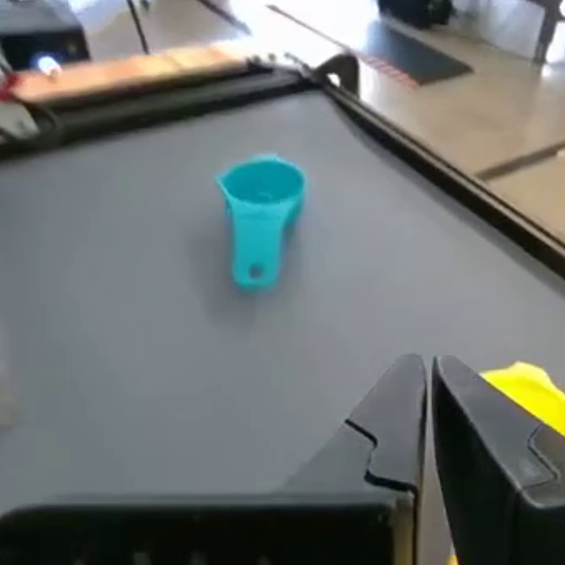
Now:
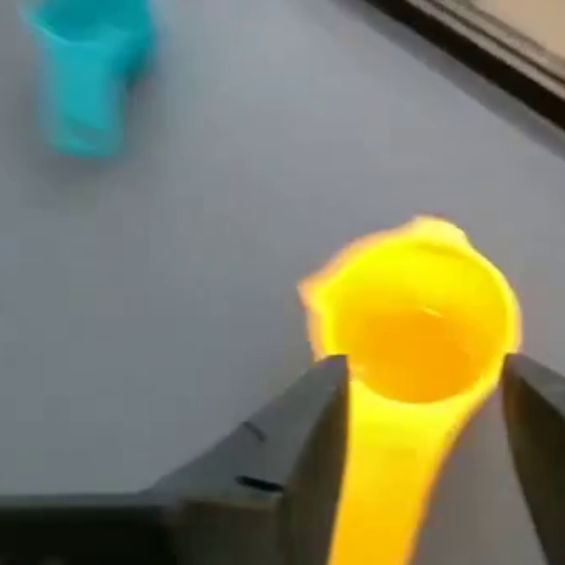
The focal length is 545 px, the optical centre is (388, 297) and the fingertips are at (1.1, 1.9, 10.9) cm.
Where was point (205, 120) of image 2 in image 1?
[341, 269]
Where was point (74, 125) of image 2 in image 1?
[254, 266]
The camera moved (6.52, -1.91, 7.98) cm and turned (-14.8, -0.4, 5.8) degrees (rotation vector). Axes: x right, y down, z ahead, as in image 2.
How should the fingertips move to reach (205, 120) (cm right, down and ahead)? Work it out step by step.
Match in image 1: (341, 269)
Lens distortion: small
With the camera's turn undone = (341, 269) rotated by (14.8, 0.4, -5.8) degrees = (333, 128)
Shift in x = 333 - 205 = 128 px
Pixels from centre = 333 - 388 = -55 px
Depth = (focal length * move right - pixels from centre * move ahead) / shift = (545 * 6.52 - (-55) * 7.98) / 128 = (3553.4 - (-438.9)) / 128 = 3992.3 / 128 = 31.2 cm
Right of the camera = (x - centre x) * depth / focal length = (205 - 388) * 31.2 / 545 = -10.5 cm
Down from the camera = (y - centre y) * depth / focal length = (120 - 297) * 31.2 / 545 = -10.1 cm
Offset = (right, down, depth) - fingertips = (-10.5, -10.1, 31.2) - (1.1, 1.9, 10.9) = (-11.6, -12.0, 20.3) cm
If I closed now, would that point be between the fingertips? no
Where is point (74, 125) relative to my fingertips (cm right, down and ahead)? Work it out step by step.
Match in image 1: (254, 266)
Lens distortion: small
With the camera's turn undone = (254, 266) rotated by (14.8, 0.4, -5.8) degrees = (242, 134)
Shift in x = 242 - 74 = 168 px
Pixels from centre = 242 - 388 = -146 px
Depth = (focal length * move right - pixels from centre * move ahead) / shift = (545 * 6.52 - (-146) * 7.98) / 168 = (3553.4 - (-1165.08)) / 168 = 4718.48 / 168 = 28.1 cm
Right of the camera ~ -16.4 cm
Down from the camera ~ -8.9 cm
Offset = (right, down, depth) - fingertips = (-16.4, -8.9, 28.1) - (1.1, 1.9, 10.9) = (-17.5, -10.8, 17.2) cm
If I closed now, would that point be between the fingertips? no
